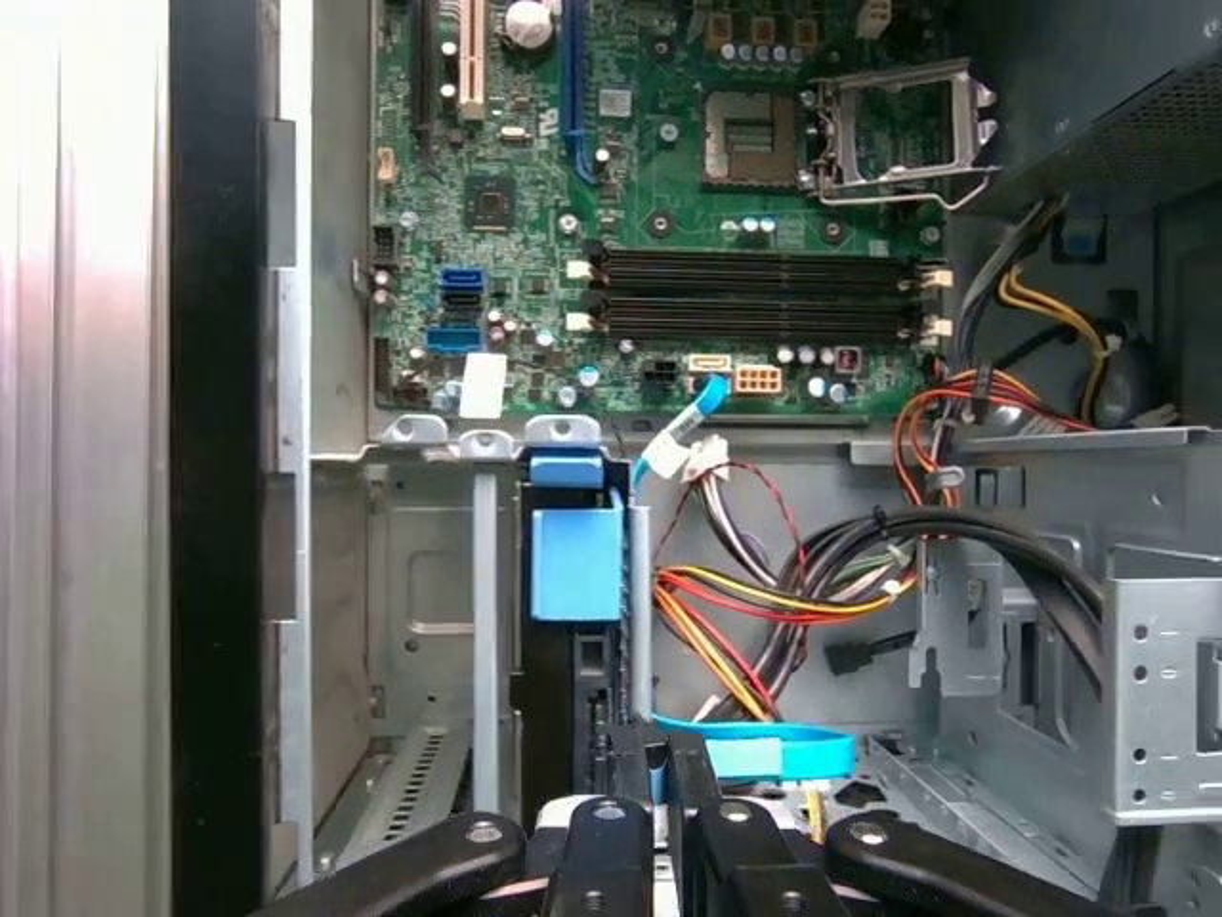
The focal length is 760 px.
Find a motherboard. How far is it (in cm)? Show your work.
Pixel: (608, 209)
Endpoints: (373, 211), (944, 211)
Size in pixels = 944 − 373 = 571 px
Actual size ≈ 24.4 cm
Distance from the camera = focal length × actual size ÷ size in pixels = 760 × 24.4 ÷ 571 = 32.5 cm
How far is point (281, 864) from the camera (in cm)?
16.1
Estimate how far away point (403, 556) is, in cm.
32.7
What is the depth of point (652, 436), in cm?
32.9
